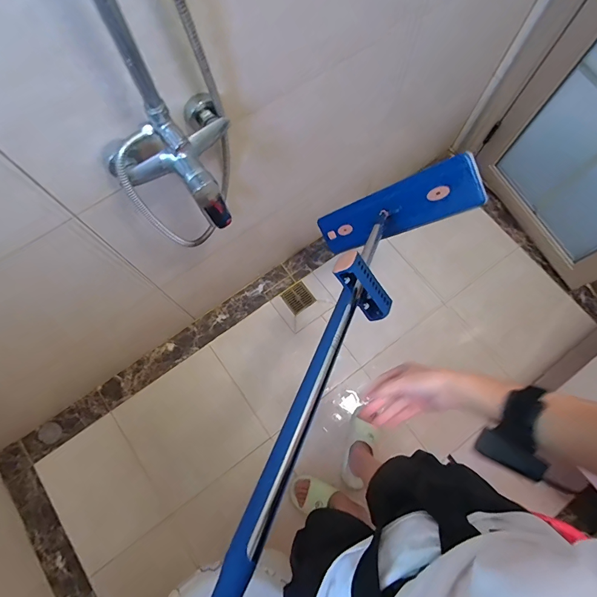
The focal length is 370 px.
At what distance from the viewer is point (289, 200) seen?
4.509 feet

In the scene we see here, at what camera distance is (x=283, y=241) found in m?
1.398

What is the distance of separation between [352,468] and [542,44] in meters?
1.438

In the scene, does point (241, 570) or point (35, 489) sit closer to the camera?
point (241, 570)

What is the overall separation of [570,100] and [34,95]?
139.1 cm

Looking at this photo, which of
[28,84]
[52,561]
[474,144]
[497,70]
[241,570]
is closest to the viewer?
[241,570]

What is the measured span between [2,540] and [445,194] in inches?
55.42

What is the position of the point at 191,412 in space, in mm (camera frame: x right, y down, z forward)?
(-352, 376, 1216)

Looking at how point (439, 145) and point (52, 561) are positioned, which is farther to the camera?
point (439, 145)

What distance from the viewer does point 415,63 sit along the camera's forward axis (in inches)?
46.14

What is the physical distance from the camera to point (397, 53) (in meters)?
1.157

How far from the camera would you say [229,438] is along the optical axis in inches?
46.89

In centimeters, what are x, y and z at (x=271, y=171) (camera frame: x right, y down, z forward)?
(-9.6, -45.4, 132.0)

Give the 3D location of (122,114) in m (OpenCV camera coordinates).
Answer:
(-0.260, -0.273, 0.546)

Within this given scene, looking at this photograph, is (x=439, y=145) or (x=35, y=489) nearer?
(x=35, y=489)

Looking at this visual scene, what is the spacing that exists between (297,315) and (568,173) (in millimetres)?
1046

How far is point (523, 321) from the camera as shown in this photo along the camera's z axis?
1.350 metres

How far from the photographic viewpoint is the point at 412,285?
4.512 feet

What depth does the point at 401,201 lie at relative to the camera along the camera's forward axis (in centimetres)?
79.3

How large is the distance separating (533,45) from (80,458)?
192.3 centimetres

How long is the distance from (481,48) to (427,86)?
18.0 cm

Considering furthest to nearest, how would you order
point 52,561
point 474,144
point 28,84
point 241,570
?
1. point 474,144
2. point 52,561
3. point 28,84
4. point 241,570

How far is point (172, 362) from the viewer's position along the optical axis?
1276 millimetres
